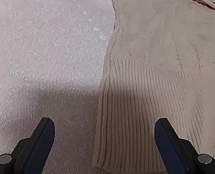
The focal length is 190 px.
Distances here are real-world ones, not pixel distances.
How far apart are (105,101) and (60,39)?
0.274 ft

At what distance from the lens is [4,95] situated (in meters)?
0.14

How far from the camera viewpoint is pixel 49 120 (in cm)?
10.7

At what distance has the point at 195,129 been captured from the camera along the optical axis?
0.16 metres

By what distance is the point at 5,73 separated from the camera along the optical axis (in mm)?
154

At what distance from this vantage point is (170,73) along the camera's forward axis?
0.19m

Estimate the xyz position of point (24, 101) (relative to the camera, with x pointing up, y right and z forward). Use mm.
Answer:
(-12, -67, 145)

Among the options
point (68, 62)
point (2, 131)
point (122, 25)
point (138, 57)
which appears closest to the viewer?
point (2, 131)

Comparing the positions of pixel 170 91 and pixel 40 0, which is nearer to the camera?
pixel 170 91

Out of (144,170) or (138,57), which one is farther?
(138,57)

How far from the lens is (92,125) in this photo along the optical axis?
146 millimetres

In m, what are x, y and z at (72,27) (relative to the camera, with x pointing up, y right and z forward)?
(0.066, -0.039, 0.203)

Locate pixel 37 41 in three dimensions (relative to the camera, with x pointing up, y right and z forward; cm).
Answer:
(4.6, -7.1, 18.2)

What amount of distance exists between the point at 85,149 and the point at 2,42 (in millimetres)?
133

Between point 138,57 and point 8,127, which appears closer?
point 8,127

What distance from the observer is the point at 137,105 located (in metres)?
0.16

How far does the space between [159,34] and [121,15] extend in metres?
0.05

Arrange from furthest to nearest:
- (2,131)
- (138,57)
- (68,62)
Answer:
(138,57) → (68,62) → (2,131)

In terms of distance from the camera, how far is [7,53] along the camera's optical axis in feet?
0.54

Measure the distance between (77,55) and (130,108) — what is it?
71 millimetres

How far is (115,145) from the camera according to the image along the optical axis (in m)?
0.14

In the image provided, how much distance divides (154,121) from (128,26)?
0.12 metres

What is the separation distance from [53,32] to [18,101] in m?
0.09
